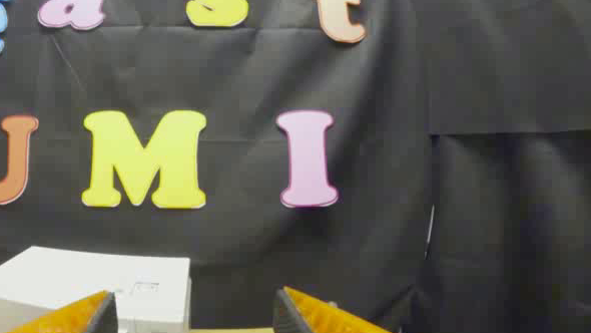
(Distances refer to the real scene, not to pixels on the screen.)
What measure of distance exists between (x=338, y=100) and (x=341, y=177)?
0.258m

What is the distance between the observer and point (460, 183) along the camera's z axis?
3.185 feet

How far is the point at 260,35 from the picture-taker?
902 millimetres

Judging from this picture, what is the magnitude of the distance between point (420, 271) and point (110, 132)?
117.9 centimetres

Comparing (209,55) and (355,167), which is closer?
(209,55)

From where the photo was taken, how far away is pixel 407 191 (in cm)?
104.3

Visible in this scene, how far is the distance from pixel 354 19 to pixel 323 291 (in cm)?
101.3

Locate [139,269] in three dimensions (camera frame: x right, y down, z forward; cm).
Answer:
(-30.9, 24.6, 57.3)

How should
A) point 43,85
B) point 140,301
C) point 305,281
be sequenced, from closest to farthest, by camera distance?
point 140,301 < point 43,85 < point 305,281

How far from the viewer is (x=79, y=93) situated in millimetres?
742

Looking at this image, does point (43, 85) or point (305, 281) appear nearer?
point (43, 85)

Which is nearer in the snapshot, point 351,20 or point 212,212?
point 212,212

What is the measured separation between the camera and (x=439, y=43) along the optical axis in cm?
98.2

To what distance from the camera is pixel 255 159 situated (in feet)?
2.951

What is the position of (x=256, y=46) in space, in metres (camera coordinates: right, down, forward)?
(-0.094, -0.405, 0.898)

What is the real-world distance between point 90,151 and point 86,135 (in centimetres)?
5.6

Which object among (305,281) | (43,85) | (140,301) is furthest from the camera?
(305,281)

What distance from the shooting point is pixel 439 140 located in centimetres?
105.3

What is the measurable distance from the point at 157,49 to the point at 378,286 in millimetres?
1115

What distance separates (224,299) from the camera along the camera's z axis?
2.855 ft

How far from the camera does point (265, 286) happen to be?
908 millimetres

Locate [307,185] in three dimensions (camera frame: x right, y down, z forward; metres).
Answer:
(0.035, 0.061, 0.942)

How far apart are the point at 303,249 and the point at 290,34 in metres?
0.737
